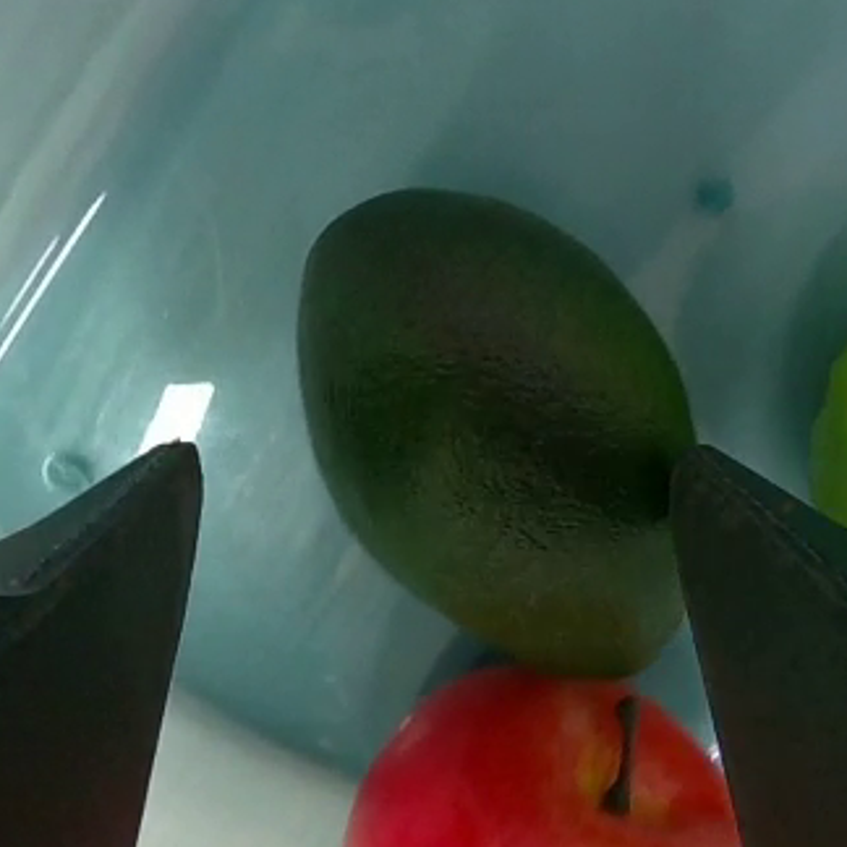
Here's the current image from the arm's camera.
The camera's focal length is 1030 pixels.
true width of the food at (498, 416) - 5.8 cm
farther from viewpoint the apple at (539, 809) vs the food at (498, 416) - the apple
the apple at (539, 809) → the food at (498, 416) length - 7.0 cm
